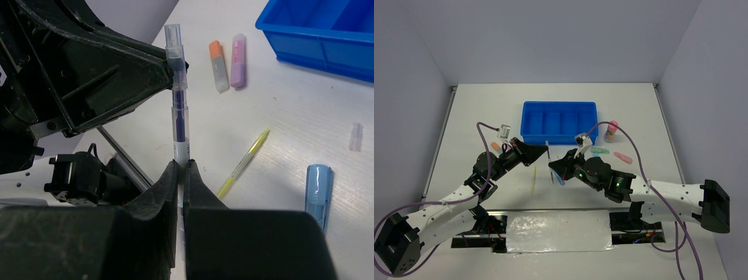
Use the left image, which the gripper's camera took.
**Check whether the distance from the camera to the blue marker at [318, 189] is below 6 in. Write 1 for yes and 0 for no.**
0

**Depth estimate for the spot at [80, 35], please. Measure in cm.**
13.6 cm.

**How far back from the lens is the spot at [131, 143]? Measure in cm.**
53.6 cm.

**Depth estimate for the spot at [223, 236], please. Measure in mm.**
31 mm.

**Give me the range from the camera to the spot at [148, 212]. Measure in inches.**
2.8 in.

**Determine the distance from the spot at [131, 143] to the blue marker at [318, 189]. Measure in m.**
0.399 m.

